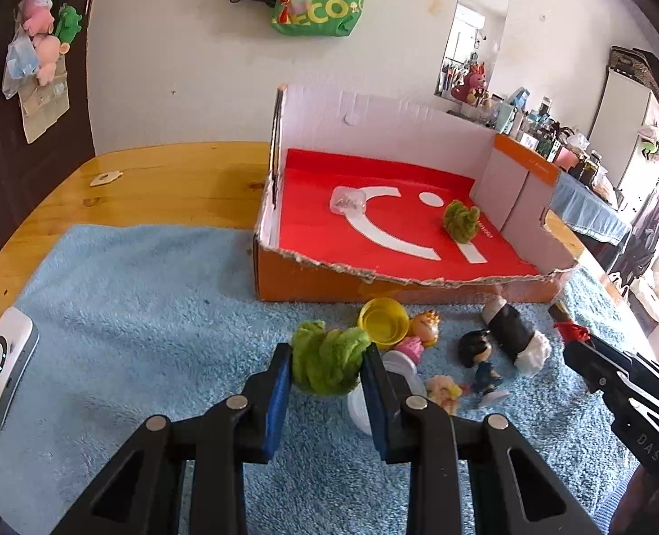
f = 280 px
How far away from the viewer does the surface at 278,202 sit?
1: 12 centimetres 2: 26 centimetres 3: 3 centimetres 4: 6 centimetres
Answer: 2: 26 centimetres
Who's farther from the camera here, the surface at 176,109 or the surface at 181,429?
1: the surface at 176,109 2: the surface at 181,429
Answer: 1: the surface at 176,109
Give me the range from the camera to the surface at 180,184.
1: 61 centimetres 2: 29 centimetres 3: 280 centimetres 4: 131 centimetres
Answer: 2: 29 centimetres
The surface at 408,431 is how far from the camera?
1: 10 centimetres 2: 7 centimetres
Answer: 2: 7 centimetres
Which is closer to the camera if you compare the surface at 469,367 and the surface at 121,396?
1: the surface at 469,367 2: the surface at 121,396
Answer: 2: the surface at 121,396
how far away is the surface at 469,367 from the surface at 408,431
1: 11 centimetres 2: 7 centimetres
Answer: 1: 11 centimetres
